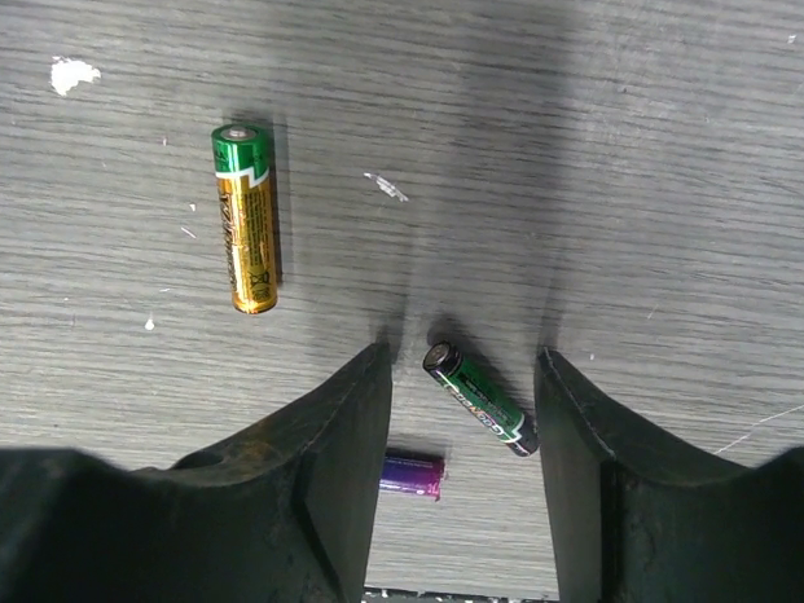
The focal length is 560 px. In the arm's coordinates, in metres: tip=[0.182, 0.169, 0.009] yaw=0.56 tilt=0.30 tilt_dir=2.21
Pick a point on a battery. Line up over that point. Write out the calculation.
Battery: at (238, 140)
Going straight down, the gripper lands at: (461, 357)
Gap right in the image ≈ -0.042 m
Gap up in the image ≈ 0.061 m
Image right, in the arm's axes = (cos(yaw), sin(yaw)) = (cos(0.56), sin(0.56)) = (0.847, 0.531)
Image up, in the arm's axes = (-sin(yaw), cos(yaw)) = (-0.531, 0.847)
Move = gap right · image right + gap up · image up = -0.042 · (0.847, 0.531) + 0.061 · (-0.531, 0.847) = (-0.068, 0.029) m
Target = tip + move = (0.182, 0.169) + (-0.068, 0.029) = (0.114, 0.198) m
Length of the move = √((-0.068)² + 0.029²) = 0.074 m
Lined up to begin with (within 0.02 m)? 0.074 ≥ 0.02, so no
